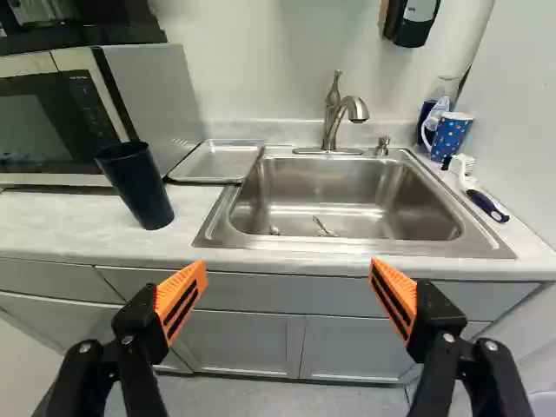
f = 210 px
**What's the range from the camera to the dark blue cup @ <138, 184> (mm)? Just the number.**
392

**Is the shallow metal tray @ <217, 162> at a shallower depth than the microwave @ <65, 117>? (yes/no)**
no

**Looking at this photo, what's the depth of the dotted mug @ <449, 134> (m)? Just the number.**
0.646

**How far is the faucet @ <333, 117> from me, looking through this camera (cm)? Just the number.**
67.0

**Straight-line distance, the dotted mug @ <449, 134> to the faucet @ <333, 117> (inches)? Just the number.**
14.5

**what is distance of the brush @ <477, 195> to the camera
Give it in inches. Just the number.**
20.2

